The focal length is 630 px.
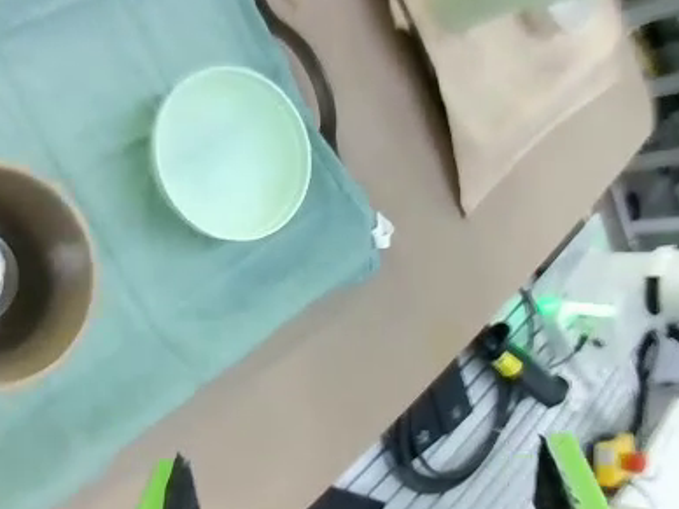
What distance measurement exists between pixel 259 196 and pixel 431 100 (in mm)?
248

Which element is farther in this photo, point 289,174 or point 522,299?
point 522,299

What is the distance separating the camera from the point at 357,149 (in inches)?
20.93

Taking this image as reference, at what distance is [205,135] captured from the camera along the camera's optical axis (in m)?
0.409

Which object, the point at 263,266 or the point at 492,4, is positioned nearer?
the point at 263,266

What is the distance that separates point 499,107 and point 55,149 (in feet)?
1.423

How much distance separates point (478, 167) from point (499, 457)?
45.0cm

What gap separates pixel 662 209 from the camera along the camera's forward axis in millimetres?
2884

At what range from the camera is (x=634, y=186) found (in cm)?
269.9

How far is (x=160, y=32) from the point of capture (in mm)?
415

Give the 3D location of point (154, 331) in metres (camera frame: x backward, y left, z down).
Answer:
(-0.406, 0.122, 0.051)

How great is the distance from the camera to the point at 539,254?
0.683m

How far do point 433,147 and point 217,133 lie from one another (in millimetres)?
245

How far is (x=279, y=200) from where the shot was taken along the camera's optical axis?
16.52 inches

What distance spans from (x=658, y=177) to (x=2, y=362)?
125.25 inches

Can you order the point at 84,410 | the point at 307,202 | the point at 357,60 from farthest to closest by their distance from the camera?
the point at 357,60
the point at 307,202
the point at 84,410

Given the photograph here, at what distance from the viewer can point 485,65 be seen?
62.6 centimetres

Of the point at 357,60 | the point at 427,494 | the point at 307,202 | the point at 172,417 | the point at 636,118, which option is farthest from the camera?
the point at 636,118

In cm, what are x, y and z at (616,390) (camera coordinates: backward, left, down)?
(-106.4, -50.5, 25.0)

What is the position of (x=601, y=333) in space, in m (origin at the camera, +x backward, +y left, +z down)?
(-0.903, -0.397, 0.120)

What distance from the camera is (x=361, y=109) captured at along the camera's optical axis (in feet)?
1.762

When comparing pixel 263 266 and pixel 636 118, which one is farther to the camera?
pixel 636 118

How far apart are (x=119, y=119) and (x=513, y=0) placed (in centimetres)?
35.6
